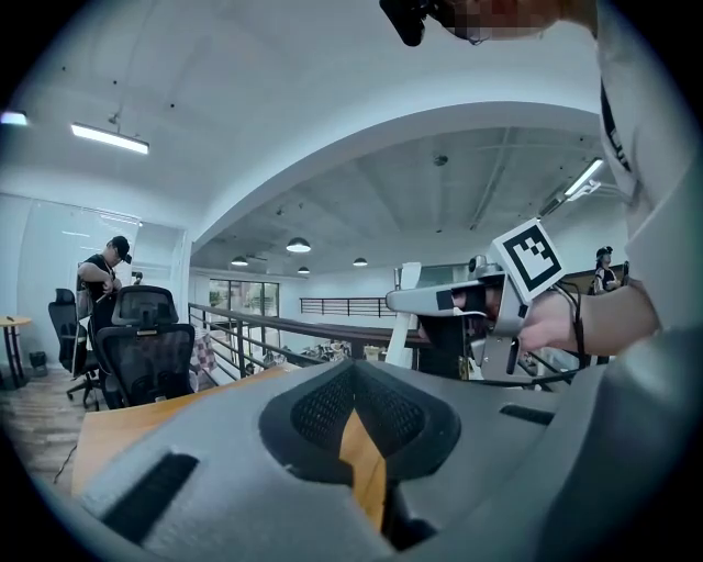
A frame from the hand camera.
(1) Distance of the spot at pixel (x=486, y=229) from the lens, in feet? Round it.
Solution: ~17 feet
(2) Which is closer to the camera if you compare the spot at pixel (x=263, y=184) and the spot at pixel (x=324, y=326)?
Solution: the spot at pixel (x=324, y=326)
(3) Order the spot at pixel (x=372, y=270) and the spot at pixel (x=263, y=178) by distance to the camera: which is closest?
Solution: the spot at pixel (x=263, y=178)
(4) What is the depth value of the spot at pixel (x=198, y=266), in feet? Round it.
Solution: ~13 feet
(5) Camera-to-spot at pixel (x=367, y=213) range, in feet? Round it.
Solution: ~16 feet
